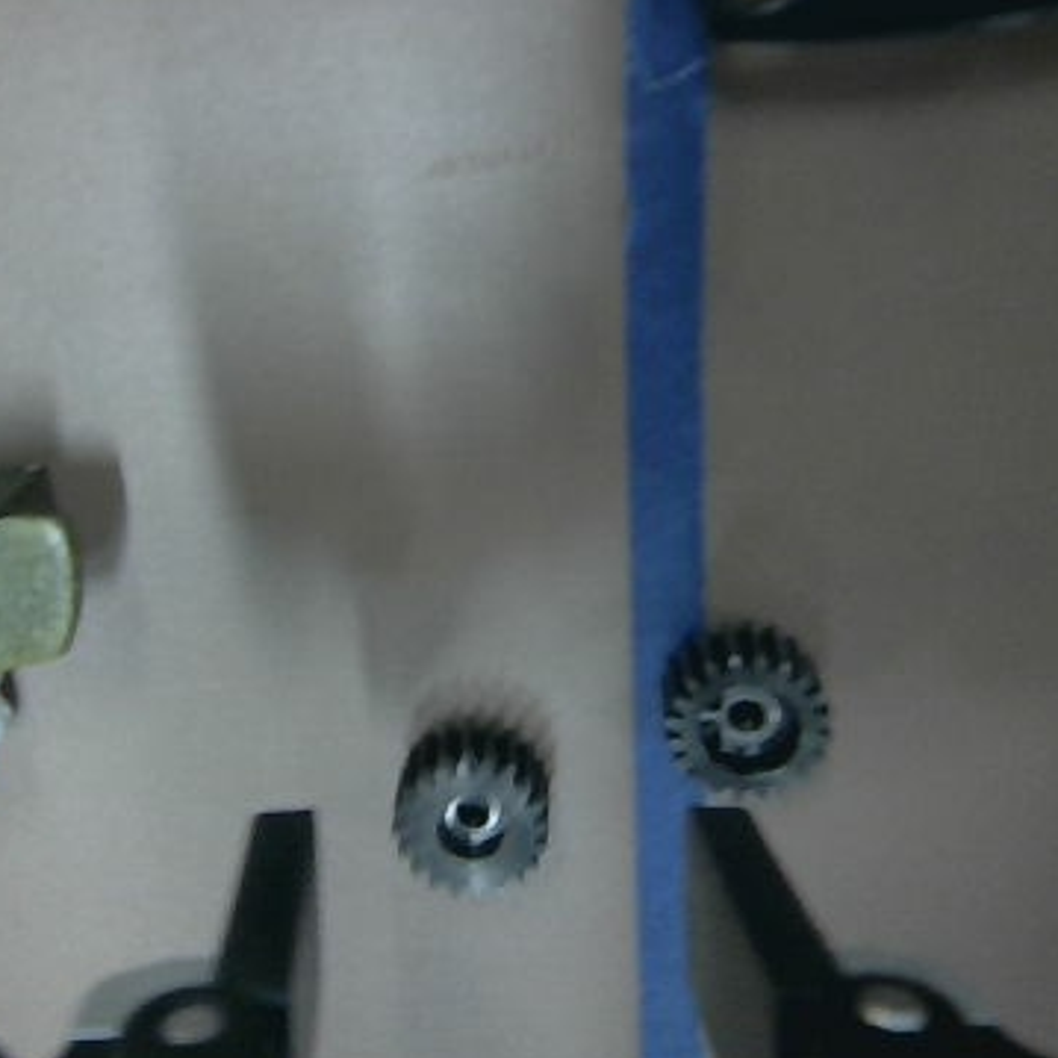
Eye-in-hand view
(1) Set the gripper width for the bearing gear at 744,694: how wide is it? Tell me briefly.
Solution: To grasp the bearing gear at 744,694, the gripper must open about 2.1 centimetres.
